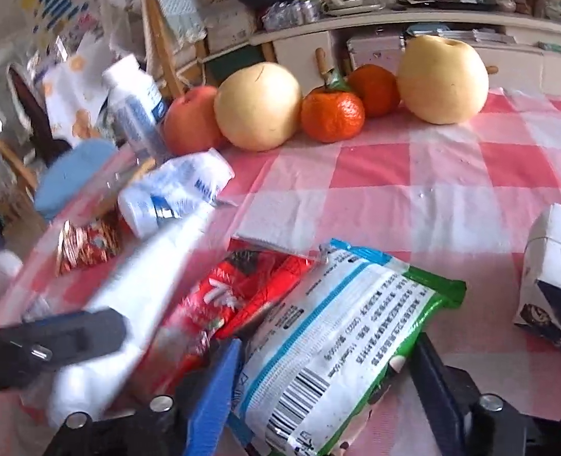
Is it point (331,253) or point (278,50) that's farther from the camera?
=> point (278,50)
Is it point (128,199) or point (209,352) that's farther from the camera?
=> point (128,199)
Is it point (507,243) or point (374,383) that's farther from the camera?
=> point (507,243)
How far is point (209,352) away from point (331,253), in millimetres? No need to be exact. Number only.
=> 65
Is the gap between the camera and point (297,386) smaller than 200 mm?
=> yes
